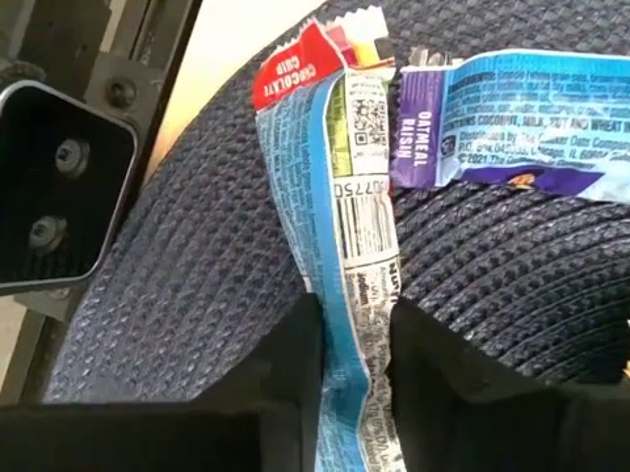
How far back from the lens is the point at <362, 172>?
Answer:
Roughly 9.7 cm.
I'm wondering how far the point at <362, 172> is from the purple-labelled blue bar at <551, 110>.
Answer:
Straight line: 4.4 cm.
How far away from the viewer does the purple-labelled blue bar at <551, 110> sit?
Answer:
Estimated at 9.5 cm.
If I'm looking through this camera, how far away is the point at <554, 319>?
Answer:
Somewhere near 11.4 cm.
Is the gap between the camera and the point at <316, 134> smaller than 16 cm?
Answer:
yes
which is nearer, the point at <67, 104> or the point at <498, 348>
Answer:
The point at <67, 104>, I think.
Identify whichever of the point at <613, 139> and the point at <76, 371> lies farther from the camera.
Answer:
It would be the point at <76, 371>.
